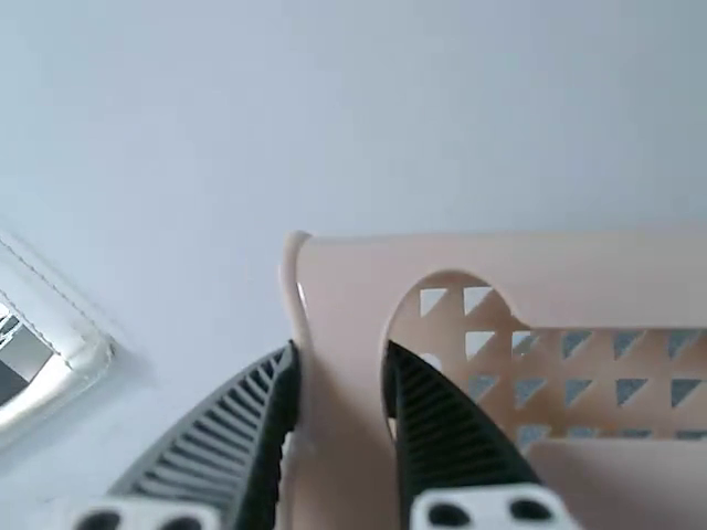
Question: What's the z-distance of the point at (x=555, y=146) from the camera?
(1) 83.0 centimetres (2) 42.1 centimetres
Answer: 2

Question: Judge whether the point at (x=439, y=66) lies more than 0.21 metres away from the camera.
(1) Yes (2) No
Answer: 1

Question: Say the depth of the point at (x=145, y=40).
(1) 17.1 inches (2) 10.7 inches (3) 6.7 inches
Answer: 1

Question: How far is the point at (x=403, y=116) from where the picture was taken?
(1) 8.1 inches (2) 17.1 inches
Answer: 2

